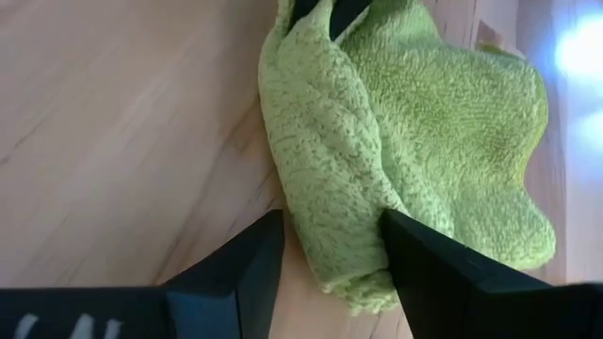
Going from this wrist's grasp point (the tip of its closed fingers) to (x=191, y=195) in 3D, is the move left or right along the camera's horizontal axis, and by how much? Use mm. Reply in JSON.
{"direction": "left", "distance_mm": 47}

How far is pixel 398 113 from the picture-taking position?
0.444 ft

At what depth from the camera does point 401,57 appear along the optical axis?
137mm

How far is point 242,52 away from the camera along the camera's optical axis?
0.122 meters

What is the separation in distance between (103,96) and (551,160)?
23.2cm

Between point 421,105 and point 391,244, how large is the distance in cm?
7.3

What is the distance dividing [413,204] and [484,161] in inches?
2.04

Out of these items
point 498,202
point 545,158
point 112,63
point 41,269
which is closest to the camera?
point 41,269

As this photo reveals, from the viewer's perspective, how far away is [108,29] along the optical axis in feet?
0.340

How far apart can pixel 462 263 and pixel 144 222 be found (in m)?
0.086

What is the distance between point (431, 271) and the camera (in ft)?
0.236

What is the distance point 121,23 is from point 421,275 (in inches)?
4.94

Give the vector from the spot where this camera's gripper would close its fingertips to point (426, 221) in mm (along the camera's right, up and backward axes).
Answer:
(36, -1, -8)

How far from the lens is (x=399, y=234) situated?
0.089m

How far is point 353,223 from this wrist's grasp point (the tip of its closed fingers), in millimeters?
10

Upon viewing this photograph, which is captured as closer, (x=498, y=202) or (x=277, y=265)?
(x=277, y=265)

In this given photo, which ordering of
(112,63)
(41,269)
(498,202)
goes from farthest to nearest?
(498,202) > (112,63) > (41,269)

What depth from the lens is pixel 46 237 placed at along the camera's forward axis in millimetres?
81

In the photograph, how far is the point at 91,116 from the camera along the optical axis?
0.094 metres

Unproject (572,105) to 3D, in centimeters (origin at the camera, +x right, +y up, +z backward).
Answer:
(19.0, 4.6, -21.5)

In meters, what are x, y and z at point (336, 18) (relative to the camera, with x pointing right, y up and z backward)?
(0.012, 0.058, -0.115)

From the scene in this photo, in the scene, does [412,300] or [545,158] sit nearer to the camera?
[412,300]

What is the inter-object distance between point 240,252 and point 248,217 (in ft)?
0.109

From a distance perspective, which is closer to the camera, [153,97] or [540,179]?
[153,97]

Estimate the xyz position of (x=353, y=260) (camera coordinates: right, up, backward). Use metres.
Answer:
(0.016, -0.029, -0.100)

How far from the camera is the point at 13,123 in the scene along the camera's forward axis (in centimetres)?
8.5

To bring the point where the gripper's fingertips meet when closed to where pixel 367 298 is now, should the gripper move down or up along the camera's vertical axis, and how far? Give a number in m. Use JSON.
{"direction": "down", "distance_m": 0.024}
